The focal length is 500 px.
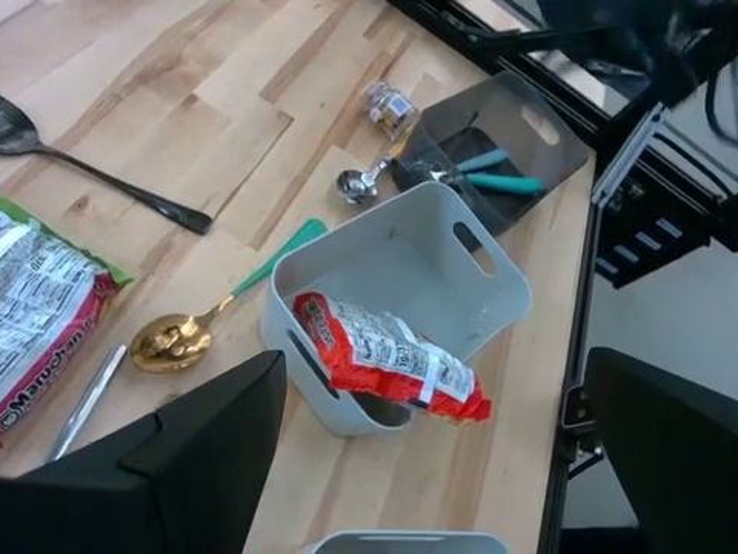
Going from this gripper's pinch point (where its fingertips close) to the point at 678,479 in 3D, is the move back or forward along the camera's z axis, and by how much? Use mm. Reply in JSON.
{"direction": "back", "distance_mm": 34}

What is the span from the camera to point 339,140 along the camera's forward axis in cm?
51.2

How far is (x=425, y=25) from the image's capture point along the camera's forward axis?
26.11 inches

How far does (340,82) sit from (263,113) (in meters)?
0.110

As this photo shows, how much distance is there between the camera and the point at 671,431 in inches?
3.00

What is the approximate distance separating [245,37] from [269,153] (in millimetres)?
149

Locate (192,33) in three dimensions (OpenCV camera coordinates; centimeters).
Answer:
(-17.3, -24.0, 49.8)

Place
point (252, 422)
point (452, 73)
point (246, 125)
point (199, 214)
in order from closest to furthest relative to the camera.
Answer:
point (252, 422)
point (199, 214)
point (246, 125)
point (452, 73)

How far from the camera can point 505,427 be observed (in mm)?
438

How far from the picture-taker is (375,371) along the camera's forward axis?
0.298m

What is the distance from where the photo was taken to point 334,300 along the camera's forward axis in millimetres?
386

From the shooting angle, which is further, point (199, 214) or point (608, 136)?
point (608, 136)

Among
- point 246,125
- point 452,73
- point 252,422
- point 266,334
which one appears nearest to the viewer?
point 252,422

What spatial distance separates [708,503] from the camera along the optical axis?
0.226ft

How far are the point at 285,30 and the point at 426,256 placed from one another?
0.995 ft

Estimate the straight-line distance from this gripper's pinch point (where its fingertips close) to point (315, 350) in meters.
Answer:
0.209

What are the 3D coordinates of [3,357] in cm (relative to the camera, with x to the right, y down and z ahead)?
(-20.1, 4.5, 28.1)

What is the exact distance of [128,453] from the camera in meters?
0.064

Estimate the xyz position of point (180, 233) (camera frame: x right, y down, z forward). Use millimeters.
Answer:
(-148, -35, 400)

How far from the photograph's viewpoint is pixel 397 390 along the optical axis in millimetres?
305

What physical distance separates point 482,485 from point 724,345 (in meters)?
2.152

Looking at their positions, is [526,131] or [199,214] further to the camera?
[526,131]

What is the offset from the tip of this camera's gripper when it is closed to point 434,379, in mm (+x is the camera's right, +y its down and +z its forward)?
(26, 44, 203)

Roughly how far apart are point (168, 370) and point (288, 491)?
0.383 ft

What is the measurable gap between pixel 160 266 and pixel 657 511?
1.206 feet

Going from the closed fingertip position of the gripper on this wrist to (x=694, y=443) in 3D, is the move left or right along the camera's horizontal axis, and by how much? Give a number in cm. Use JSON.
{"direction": "right", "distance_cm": 3.3}

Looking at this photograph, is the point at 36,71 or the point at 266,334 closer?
the point at 266,334
